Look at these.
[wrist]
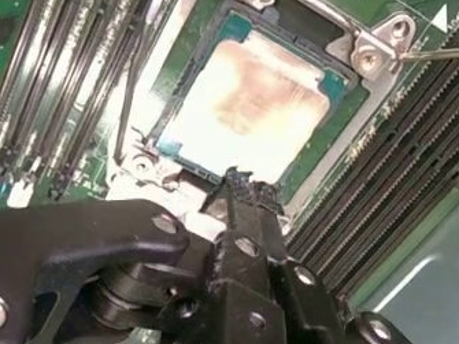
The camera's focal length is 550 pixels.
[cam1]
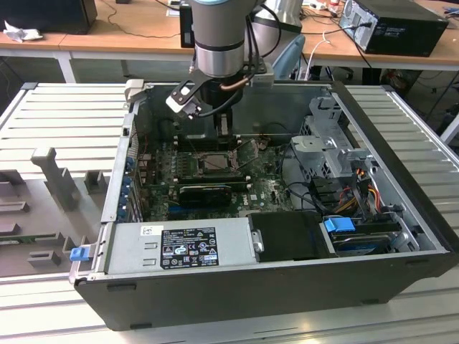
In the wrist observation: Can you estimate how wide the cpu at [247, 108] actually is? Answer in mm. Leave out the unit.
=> 43
